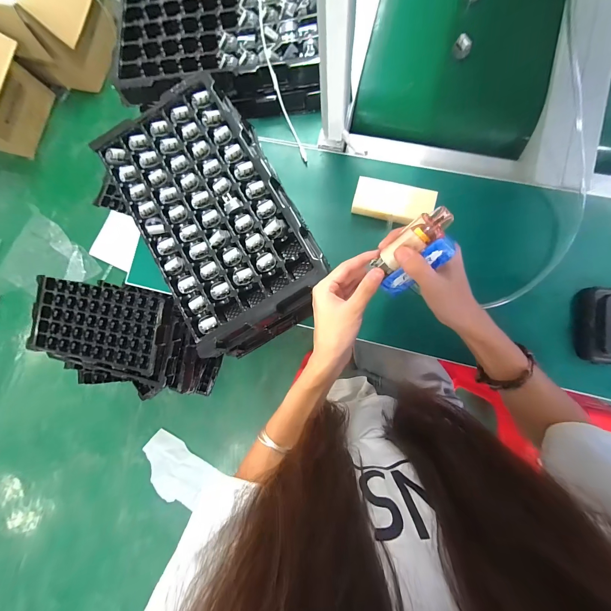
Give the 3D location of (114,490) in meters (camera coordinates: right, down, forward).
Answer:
(-0.833, 0.809, 1.215)

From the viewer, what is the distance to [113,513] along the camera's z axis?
1.253 m

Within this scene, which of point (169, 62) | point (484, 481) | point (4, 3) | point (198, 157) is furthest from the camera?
point (4, 3)

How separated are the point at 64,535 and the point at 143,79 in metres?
1.740

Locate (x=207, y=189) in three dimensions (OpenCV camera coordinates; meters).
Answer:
(-0.141, -0.166, 0.398)

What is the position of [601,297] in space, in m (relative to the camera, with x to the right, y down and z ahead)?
(0.419, -0.012, 0.394)

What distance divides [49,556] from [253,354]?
127.2 centimetres

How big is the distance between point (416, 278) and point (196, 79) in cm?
41.7

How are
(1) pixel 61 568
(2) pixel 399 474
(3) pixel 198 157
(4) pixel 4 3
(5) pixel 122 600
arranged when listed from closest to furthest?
1. (2) pixel 399 474
2. (3) pixel 198 157
3. (4) pixel 4 3
4. (1) pixel 61 568
5. (5) pixel 122 600

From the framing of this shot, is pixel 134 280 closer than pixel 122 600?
Yes

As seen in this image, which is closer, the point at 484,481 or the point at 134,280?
the point at 484,481

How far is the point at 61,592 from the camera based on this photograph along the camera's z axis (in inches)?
49.03

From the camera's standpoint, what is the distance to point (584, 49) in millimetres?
455

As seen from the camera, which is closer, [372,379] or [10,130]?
[372,379]

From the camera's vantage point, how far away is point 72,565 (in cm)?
124.3

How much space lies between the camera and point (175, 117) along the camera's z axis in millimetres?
407

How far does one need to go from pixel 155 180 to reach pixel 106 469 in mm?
1337

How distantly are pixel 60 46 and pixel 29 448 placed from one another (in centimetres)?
178.5

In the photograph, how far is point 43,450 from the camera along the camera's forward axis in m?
1.250

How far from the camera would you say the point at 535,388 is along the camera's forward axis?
0.318 m

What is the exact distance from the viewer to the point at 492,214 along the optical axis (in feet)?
1.469

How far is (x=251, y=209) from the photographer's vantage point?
1.272ft

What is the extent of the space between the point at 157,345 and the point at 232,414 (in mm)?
536
